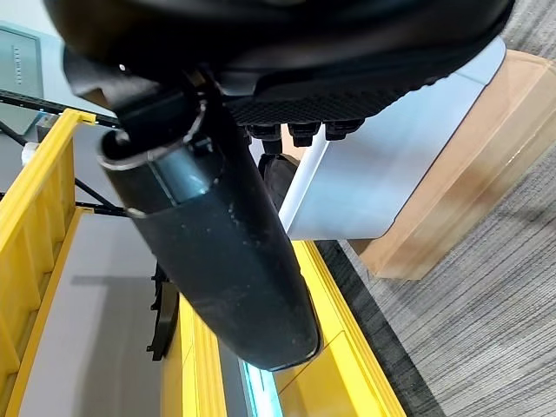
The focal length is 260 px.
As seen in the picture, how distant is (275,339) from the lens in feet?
0.288

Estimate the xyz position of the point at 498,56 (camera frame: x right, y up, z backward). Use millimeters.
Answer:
(376, 274, -441)

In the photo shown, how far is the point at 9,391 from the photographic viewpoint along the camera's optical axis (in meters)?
0.543

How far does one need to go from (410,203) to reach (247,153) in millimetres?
587

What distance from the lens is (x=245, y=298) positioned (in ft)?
0.249

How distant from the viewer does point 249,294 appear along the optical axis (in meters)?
0.076

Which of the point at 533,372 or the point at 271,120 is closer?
the point at 271,120

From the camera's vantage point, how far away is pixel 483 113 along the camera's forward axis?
1.561 ft

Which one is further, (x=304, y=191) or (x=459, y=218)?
(x=459, y=218)

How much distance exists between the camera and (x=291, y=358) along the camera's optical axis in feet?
0.314

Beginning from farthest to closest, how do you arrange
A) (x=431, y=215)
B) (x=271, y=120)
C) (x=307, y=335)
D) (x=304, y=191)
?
(x=431, y=215) → (x=304, y=191) → (x=307, y=335) → (x=271, y=120)

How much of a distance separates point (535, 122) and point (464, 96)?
132 mm

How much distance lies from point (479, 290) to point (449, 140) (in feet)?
1.200

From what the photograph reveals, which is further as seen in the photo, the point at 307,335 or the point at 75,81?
the point at 307,335

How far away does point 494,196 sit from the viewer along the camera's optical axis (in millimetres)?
547

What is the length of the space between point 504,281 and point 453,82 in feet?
1.449

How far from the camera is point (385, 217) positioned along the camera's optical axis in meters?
0.573

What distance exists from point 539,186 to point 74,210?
1.332 meters

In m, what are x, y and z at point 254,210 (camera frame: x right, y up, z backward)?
(-0.006, 0.002, -0.069)

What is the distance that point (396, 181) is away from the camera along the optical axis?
52.2cm

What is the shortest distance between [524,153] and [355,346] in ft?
1.790

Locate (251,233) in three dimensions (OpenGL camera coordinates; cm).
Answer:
(-0.7, -0.4, -6.9)

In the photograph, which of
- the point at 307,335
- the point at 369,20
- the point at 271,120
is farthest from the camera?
the point at 307,335
